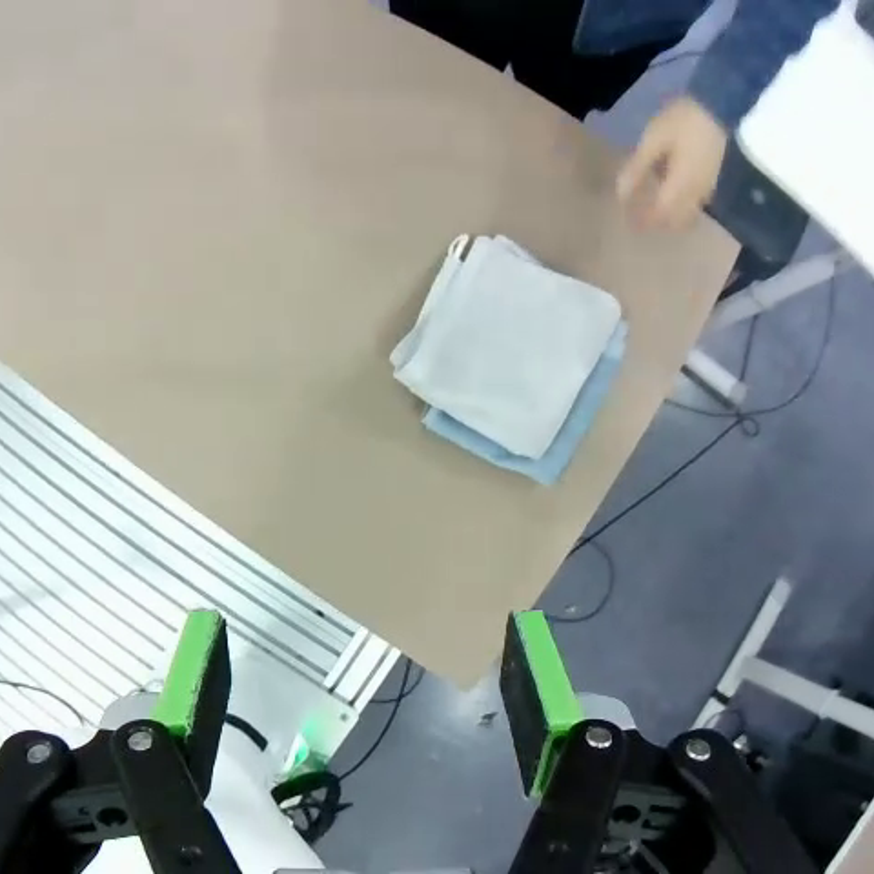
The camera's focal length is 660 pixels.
(1) Teleop here, how wide is the cream-beige terry towel at 512,343 so I can set the jaws? I need it in centimetres. Answer in a sentence.
Solution: That'd be about 17.7 cm.
(2) What's the z-distance of the pale blue-grey terry towel at 572,426 from the camera? I need it in centimetres. Answer in a sentence.
Solution: It's about 62.6 cm away.
